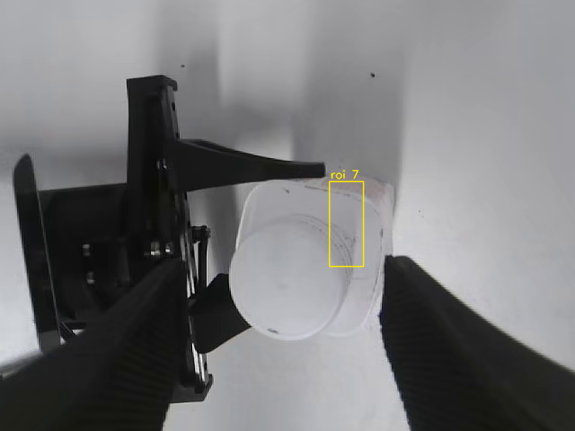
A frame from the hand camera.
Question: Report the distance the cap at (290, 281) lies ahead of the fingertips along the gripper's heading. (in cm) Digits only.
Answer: 1.8

